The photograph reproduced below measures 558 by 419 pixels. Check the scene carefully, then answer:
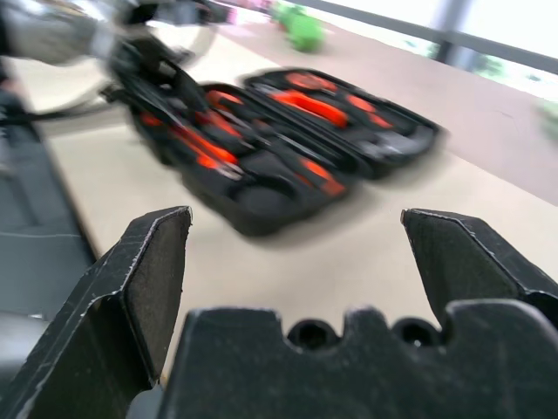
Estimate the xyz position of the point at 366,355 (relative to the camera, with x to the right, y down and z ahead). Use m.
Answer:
(0.012, 0.019, 0.044)

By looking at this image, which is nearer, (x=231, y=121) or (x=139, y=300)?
(x=139, y=300)

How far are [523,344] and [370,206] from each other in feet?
0.860

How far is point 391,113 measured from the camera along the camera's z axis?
1.367ft

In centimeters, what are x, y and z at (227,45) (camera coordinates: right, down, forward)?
(-9.6, -31.7, 68.0)

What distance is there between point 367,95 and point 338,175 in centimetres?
19.1

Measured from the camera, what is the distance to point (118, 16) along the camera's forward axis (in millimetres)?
314

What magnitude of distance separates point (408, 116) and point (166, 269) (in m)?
0.392

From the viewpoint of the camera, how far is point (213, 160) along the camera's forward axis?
0.308 m

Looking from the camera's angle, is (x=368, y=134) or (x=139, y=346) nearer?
(x=139, y=346)

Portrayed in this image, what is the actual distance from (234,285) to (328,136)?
0.642 feet

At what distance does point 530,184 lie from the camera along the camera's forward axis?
14.08 inches

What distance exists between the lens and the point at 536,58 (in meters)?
0.720

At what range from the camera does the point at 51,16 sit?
1.020ft

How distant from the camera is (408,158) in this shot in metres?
0.348

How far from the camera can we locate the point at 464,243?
0.072 m

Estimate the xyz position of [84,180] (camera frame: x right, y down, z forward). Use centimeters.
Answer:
(-16.5, -2.3, 29.6)

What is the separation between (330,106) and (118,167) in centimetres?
23.5

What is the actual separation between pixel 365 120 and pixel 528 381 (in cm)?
38.0

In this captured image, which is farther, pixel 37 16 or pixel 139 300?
pixel 37 16

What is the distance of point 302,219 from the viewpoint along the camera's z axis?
0.272 m
